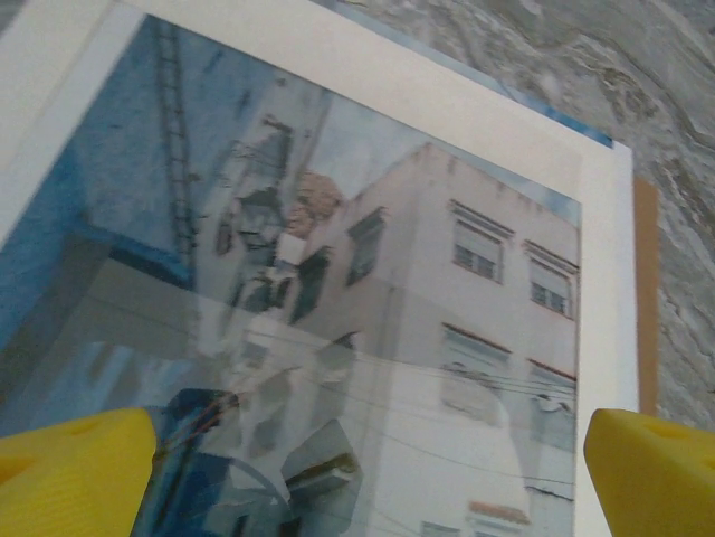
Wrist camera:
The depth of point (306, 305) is 17.6 centimeters.
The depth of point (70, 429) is 8.0 centimeters.
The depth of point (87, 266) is 15.4 centimeters.
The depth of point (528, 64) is 27.3 centimeters.
